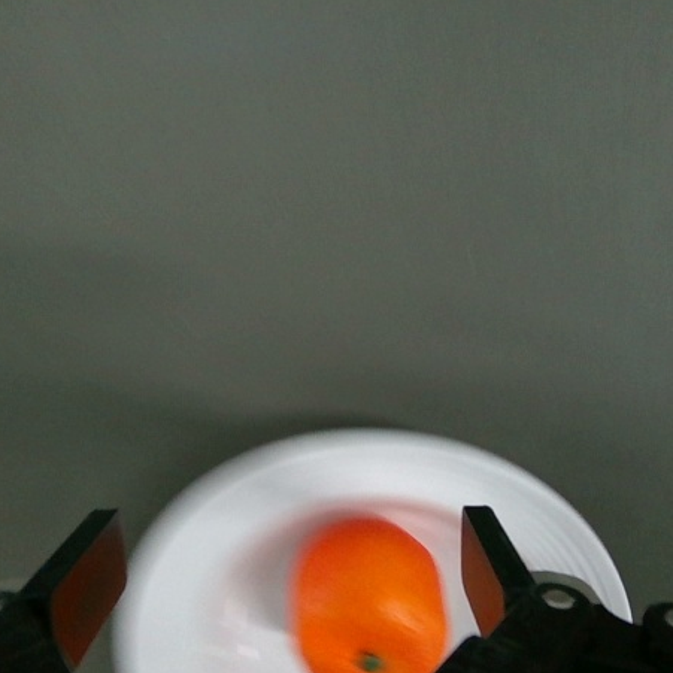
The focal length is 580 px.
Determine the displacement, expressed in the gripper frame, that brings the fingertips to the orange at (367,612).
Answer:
2.4 cm right, 4.8 cm down and 4.6 cm forward
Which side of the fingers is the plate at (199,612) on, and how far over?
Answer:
4.9 cm left
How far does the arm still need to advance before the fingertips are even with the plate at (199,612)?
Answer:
8.6 cm
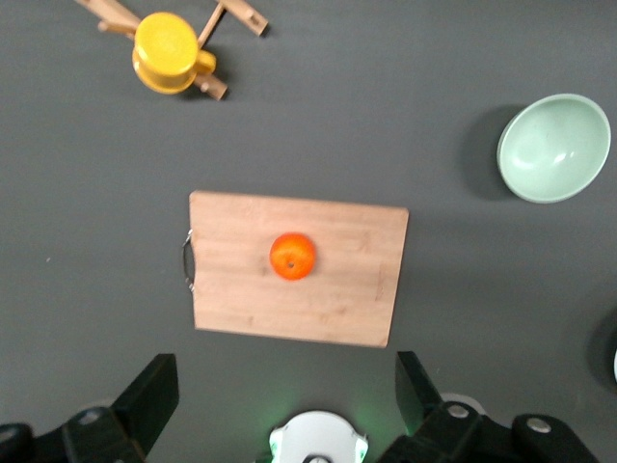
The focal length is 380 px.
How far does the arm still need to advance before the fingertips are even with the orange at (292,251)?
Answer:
36.9 cm
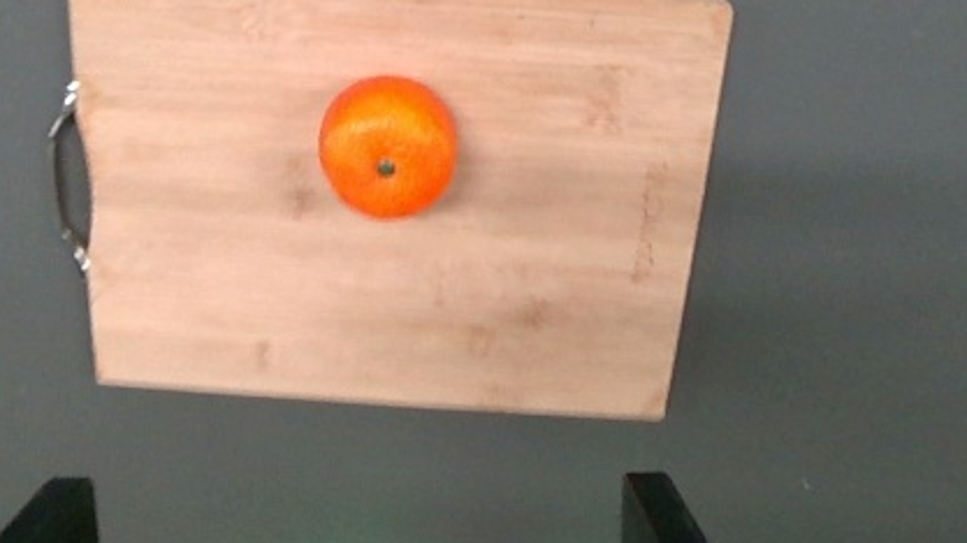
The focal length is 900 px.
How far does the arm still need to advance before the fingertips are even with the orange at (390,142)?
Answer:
25.6 cm
